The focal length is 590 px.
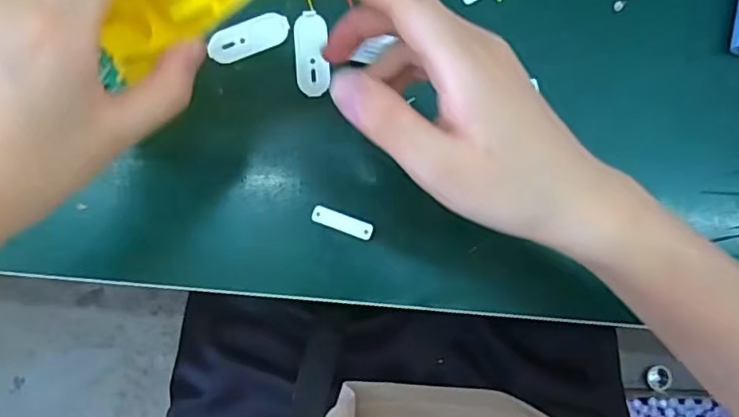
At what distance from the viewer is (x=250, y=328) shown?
1.448 feet

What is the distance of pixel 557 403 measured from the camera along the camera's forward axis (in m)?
0.443

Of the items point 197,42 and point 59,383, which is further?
point 59,383

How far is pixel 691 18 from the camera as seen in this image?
0.383 metres

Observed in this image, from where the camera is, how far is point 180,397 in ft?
1.448

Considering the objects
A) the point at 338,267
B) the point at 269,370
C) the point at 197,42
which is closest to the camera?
the point at 197,42

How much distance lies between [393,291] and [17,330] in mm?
913

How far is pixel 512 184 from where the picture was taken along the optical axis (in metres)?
0.228

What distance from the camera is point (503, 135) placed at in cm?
22.3

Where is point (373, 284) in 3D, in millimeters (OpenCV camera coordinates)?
(2, 47, 364)

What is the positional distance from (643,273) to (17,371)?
110.1 cm

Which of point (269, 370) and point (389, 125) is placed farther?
point (269, 370)

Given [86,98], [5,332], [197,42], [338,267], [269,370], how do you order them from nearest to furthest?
[86,98] → [197,42] → [338,267] → [269,370] → [5,332]

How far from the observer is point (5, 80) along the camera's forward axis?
0.191 metres

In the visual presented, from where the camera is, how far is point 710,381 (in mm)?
295

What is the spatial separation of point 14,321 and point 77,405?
0.194 meters

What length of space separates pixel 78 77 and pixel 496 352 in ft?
1.210

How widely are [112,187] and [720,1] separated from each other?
395 mm

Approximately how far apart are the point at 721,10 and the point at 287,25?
272 millimetres

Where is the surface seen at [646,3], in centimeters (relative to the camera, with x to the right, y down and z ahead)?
(17.4, -12.9, 38.1)

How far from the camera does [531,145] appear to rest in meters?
0.227

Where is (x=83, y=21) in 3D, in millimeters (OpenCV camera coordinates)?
(-97, -63, 196)

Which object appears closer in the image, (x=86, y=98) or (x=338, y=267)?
(x=86, y=98)
